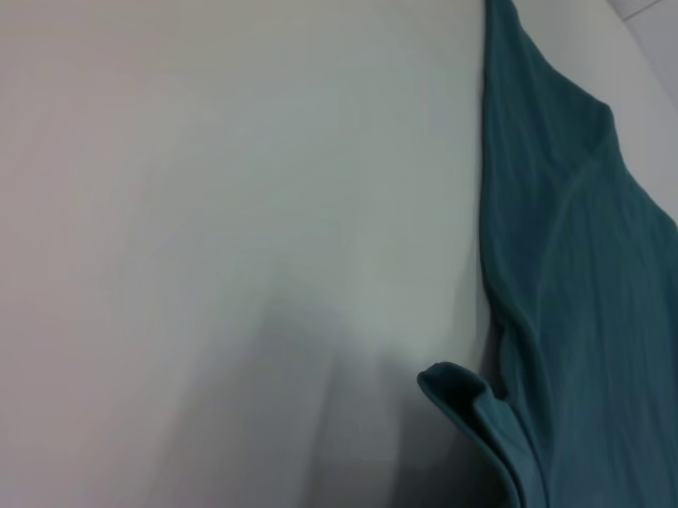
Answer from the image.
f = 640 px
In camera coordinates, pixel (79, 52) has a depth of 207 millimeters.
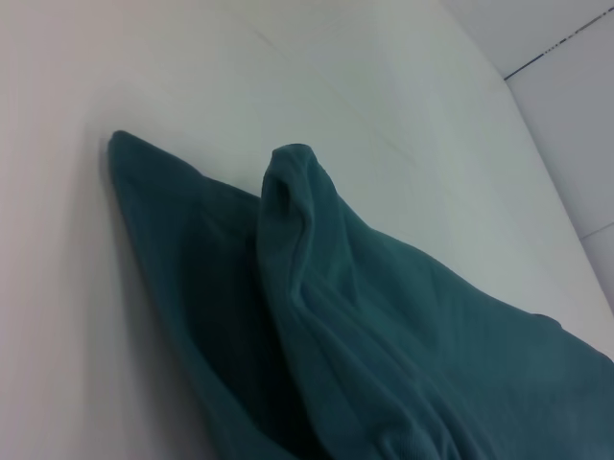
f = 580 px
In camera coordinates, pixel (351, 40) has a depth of 545 millimeters.
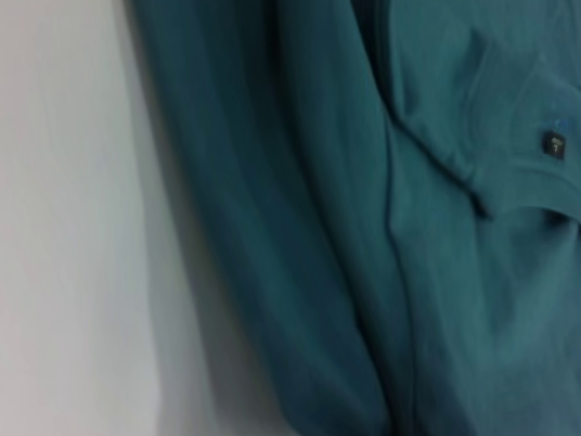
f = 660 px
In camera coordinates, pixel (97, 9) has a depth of 179 millimeters.
